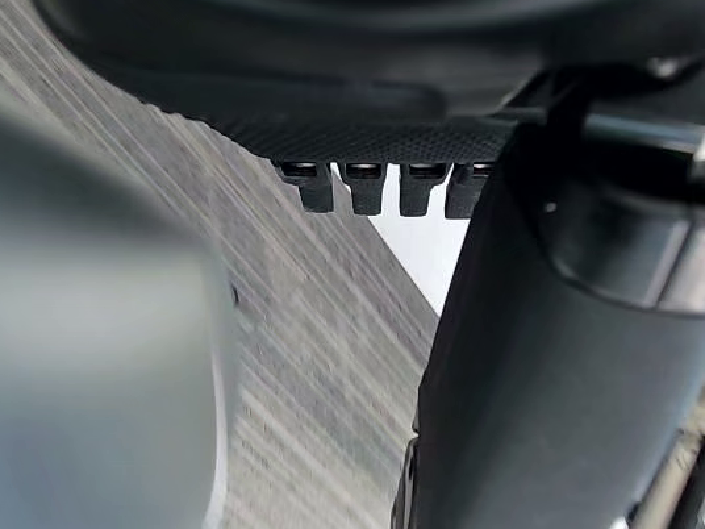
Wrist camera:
Between point (175, 128) and point (324, 200), the one more in the foreground is point (324, 200).
From the viewpoint, point (91, 101) is farther than point (209, 119) by approximately 18.0 in.
The camera is separated from point (58, 79) by 20.0 in.
The z-distance from the camera to point (279, 41) is 1.7 in.
Point (413, 303) is at a depth of 27.4 in.
